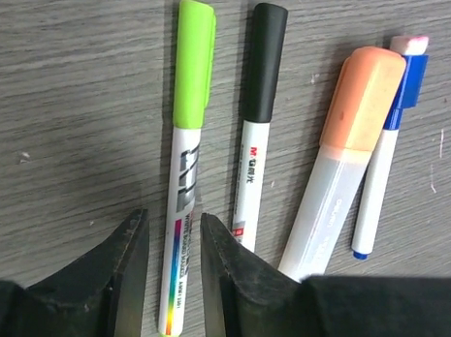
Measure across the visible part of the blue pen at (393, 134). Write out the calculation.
True size ≈ 10.5 cm
Edges: (370, 253), (412, 36)
Size in the image = √((412 - 370)² + (253 - 36)²) = 221 px
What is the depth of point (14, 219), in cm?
13.2
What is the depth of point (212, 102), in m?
0.144
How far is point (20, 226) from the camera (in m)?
0.134
